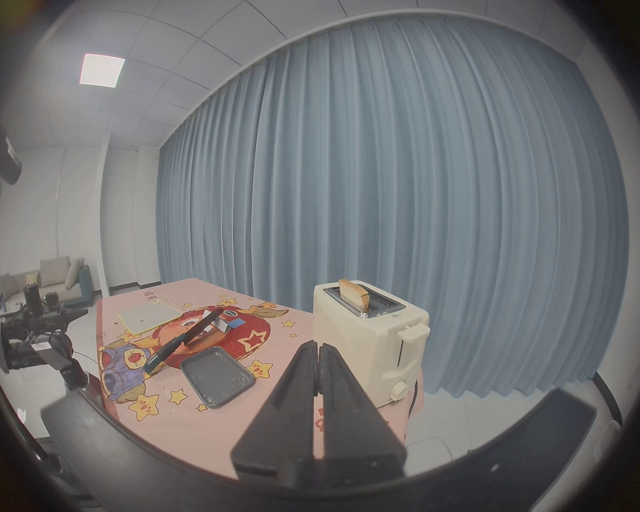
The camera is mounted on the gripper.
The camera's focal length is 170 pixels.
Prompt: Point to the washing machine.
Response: This image doesn't seem to have a washing machine in it.

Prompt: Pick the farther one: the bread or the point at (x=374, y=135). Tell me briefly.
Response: The point at (x=374, y=135) sits farther back.

